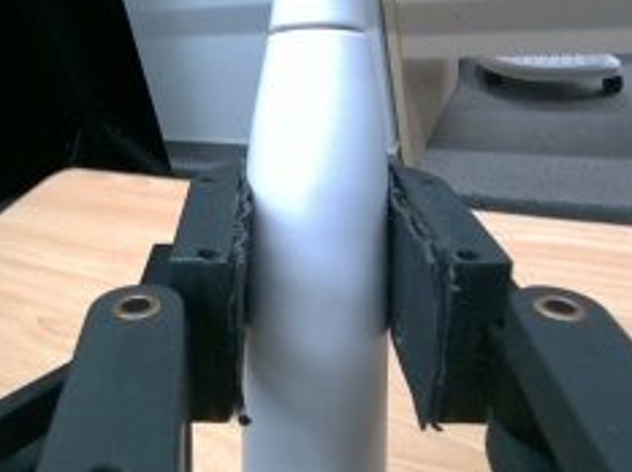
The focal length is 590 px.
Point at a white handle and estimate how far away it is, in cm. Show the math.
Position in the image: (316, 299)
Endpoints: (248, 176), (386, 176)
Size in the image = 386 − 248 = 138 px
Real size ≈ 2.2 cm
Depth = focal length × real size / size in the image = 590 × 2.2 / 138 = 9.4 cm
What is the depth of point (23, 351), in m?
0.389
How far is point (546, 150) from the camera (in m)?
1.499
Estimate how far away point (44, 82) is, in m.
1.392
